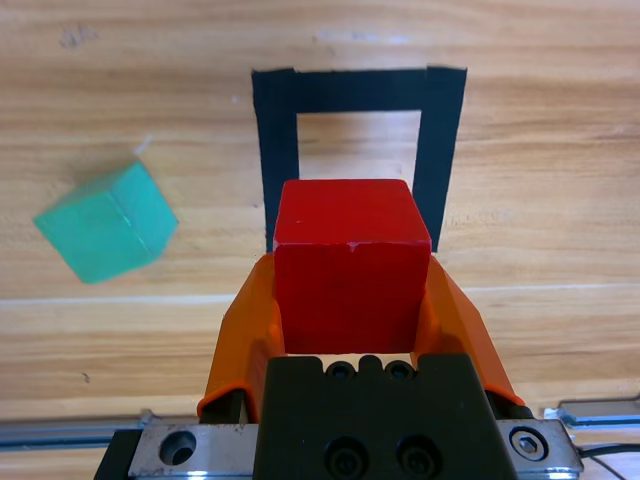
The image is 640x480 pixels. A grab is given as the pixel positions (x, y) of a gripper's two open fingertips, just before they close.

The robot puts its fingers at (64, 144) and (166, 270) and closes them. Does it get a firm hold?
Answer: Yes

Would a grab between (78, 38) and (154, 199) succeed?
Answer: No

